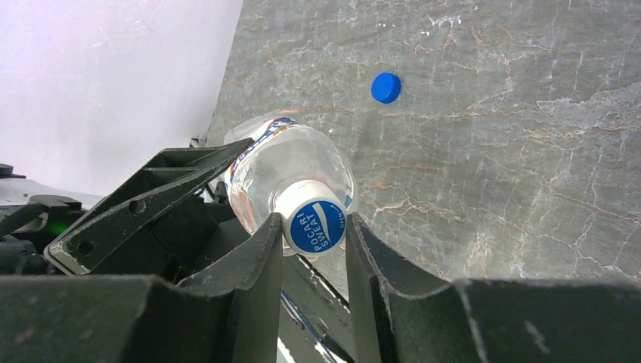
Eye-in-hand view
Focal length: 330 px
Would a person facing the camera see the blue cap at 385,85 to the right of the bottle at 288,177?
No
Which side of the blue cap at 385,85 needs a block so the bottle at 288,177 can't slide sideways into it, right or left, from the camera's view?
Left
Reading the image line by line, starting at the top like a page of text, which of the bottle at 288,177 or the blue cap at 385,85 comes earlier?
The blue cap
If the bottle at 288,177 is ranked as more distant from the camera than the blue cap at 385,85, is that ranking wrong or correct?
Wrong
